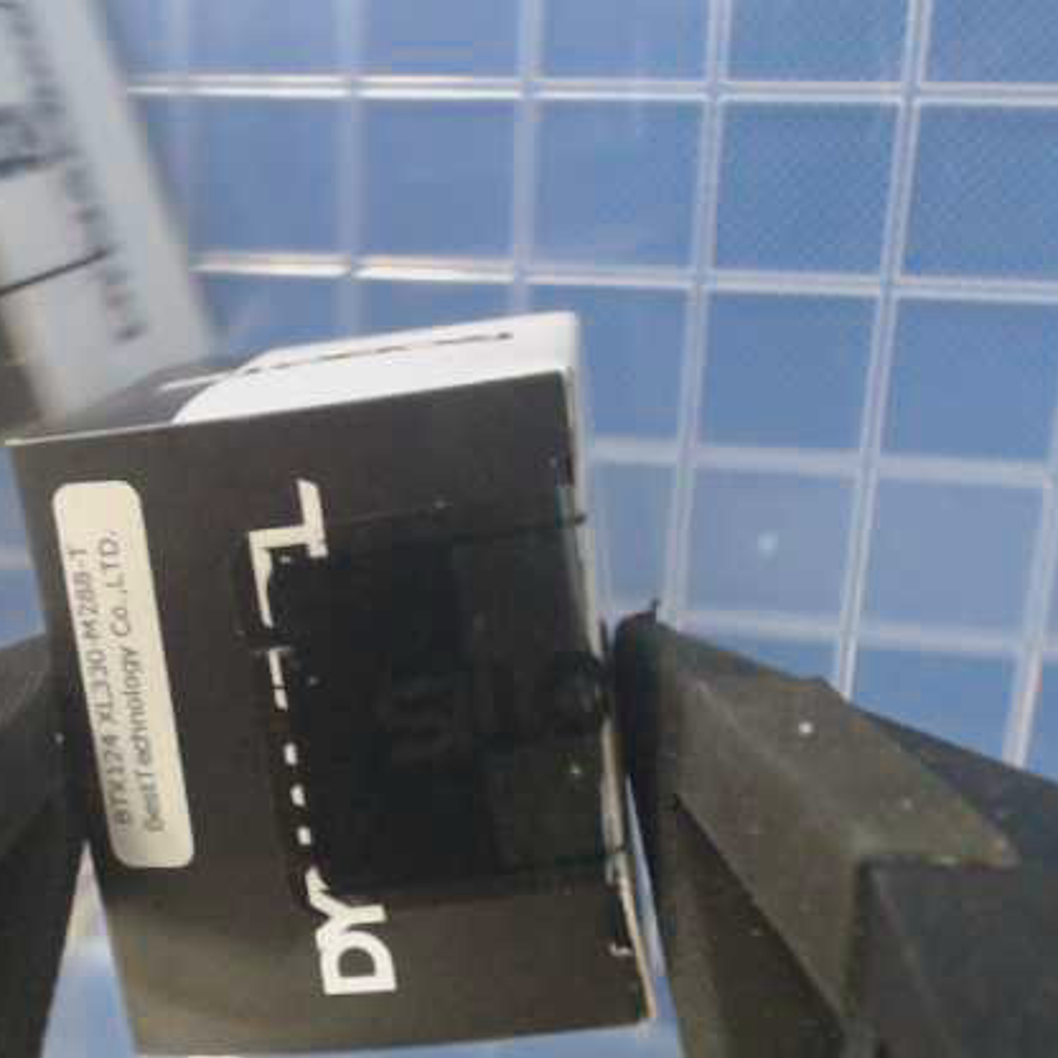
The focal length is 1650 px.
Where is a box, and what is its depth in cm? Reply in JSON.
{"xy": [349, 700], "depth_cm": 12.3}
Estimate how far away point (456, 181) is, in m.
0.21
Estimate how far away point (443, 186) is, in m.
0.21
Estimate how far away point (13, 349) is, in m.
0.19
